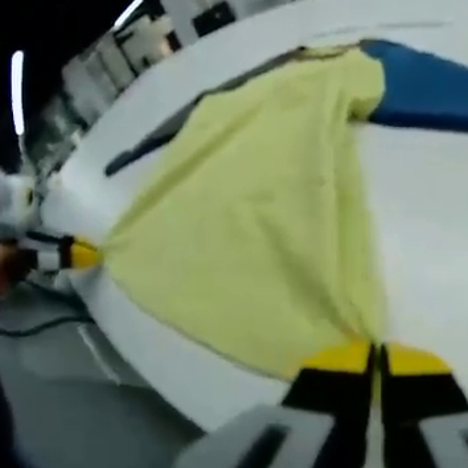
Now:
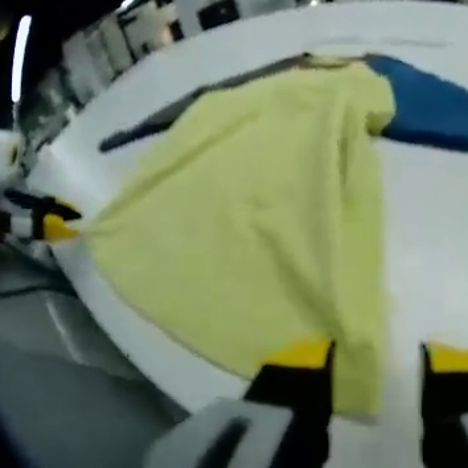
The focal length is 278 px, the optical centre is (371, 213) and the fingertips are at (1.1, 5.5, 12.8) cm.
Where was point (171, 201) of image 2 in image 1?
[178, 212]
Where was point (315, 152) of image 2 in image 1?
[312, 143]
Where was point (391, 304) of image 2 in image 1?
[387, 294]
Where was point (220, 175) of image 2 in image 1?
[223, 176]
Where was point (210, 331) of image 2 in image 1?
[223, 331]
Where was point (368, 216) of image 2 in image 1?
[363, 209]
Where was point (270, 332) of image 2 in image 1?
[278, 330]
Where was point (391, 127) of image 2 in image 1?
[382, 112]
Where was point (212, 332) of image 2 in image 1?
[225, 332]
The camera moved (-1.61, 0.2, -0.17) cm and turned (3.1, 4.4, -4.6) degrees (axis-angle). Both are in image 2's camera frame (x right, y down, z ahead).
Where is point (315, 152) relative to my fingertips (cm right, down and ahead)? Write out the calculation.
In image 1: (312, 143)
Lens distortion: small
Without the rotation = (312, 143) rotated by (-3.1, -4.4, 4.6) degrees = (295, 152)
Shift in x = 295 − 315 = -20 px
Pixels from centre = 295 − 371 = -76 px
Depth = (focal length × move right − pixels from centre × move ahead) ÷ shift = (278 × (-1.61) − (-76) × (-0.17)) ÷ (-20) = (-447.58 − 12.92) ÷ (-20) = -460.5 ÷ (-20) = 23.0 cm
Right of the camera ≈ -4.8 cm
Down from the camera ≈ -5.2 cm
Offset = (right, down, depth) − fingertips = (-4.8, -5.2, 23.0) − (1.1, 5.5, 12.8) = (-5.9, -10.7, 10.2) cm
Between the fingers? no
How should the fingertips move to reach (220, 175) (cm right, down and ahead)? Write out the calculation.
In image 1: (223, 176)
Lens distortion: significant, but it mostly cancels in the depth
Without the rotation = (223, 176) rotated by (-3.1, -4.4, 4.6) degrees = (199, 177)
Shift in x = 199 − 220 = -21 px
Pixels from centre = 199 − 371 = -172 px
Depth = (focal length × move right − pixels from centre × move ahead) ÷ shift = (278 × (-1.61) − (-172) × (-0.17)) ÷ (-21) = (-447.58 − 29.24) ÷ (-21) = -476.82 ÷ (-21) = 22.7 cm
Right of the camera ≈ -13.9 cm
Down from the camera ≈ -3.5 cm
Offset = (right, down, depth) − fingertips = (-13.9, -3.5, 22.7) − (1.1, 5.5, 12.8) = (-15.0, -9.0, 9.9) cm
Between the fingers? no
